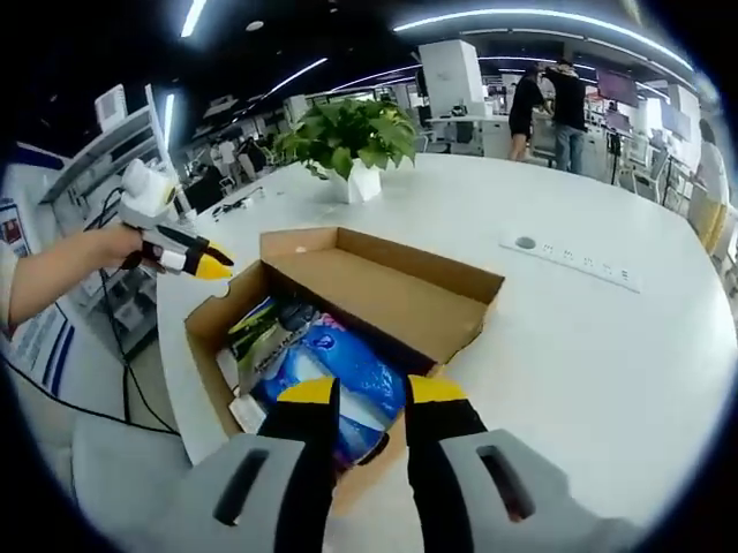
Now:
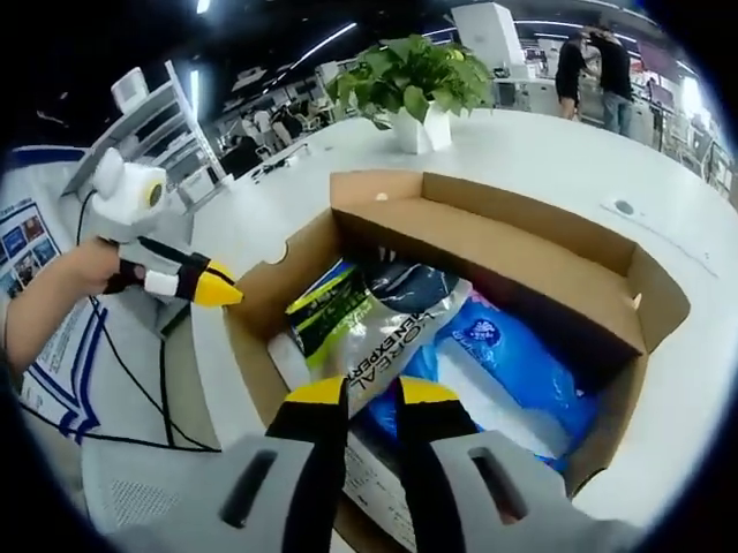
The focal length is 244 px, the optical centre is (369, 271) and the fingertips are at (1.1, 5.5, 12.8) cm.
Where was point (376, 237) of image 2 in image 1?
[288, 284]
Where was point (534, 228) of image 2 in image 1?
[415, 272]
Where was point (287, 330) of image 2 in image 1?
[228, 345]
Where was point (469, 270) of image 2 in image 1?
[331, 309]
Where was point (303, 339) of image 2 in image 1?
[238, 352]
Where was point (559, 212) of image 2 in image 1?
[436, 258]
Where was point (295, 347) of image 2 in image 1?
[233, 357]
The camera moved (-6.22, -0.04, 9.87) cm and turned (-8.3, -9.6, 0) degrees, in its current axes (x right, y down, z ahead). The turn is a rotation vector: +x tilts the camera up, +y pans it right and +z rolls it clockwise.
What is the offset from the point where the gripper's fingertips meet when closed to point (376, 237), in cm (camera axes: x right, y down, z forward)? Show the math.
Match in image 1: (288, 284)
Lens distortion: too large to triangulate
Estimated depth ≈ 21.4 cm
Right of the camera = (x - centre x) * depth / focal length = (376 - 369) * 21.4 / 244 = 0.6 cm
Down from the camera = (y - centre y) * depth / focal length = (237 - 271) * 21.4 / 244 = -3.0 cm
Offset = (right, down, depth) - fingertips = (0.6, -3.0, 21.4) - (1.1, 5.5, 12.8) = (-0.5, -8.5, 8.6) cm
Between the fingers? no
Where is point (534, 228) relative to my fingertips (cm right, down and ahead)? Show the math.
Match in image 1: (415, 272)
Lens distortion: too large to triangulate
Estimated depth ≈ 22.5 cm
Right of the camera ≈ 18.5 cm
Down from the camera ≈ -4.9 cm
Offset = (right, down, depth) - fingertips = (18.5, -4.9, 22.5) - (1.1, 5.5, 12.8) = (17.4, -10.4, 9.7) cm
Between the fingers? no
